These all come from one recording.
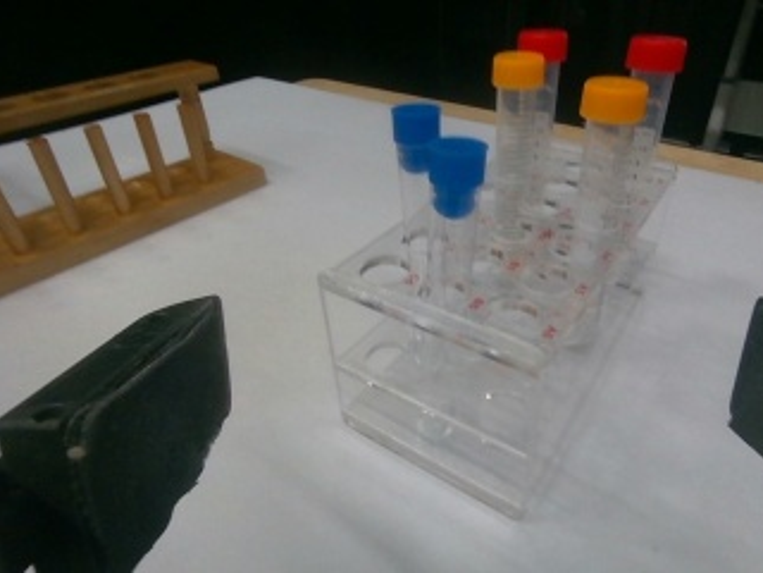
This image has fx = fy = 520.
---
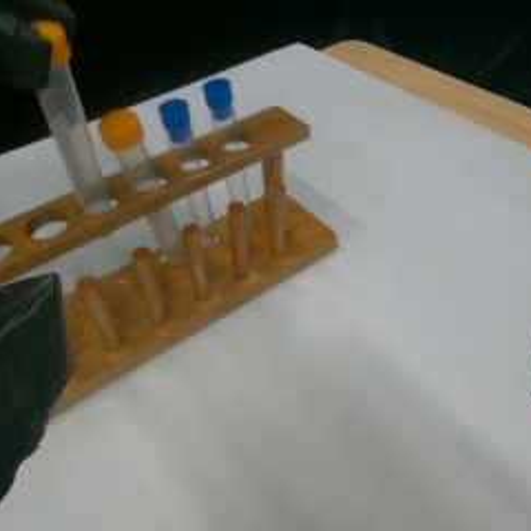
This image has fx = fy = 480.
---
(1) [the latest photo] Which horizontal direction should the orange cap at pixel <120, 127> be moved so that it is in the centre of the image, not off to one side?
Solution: right
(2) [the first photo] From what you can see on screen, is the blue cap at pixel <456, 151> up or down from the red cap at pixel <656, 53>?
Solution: down
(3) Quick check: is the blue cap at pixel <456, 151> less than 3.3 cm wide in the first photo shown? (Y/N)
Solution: Y
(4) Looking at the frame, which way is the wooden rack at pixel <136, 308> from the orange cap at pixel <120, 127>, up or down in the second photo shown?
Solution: down
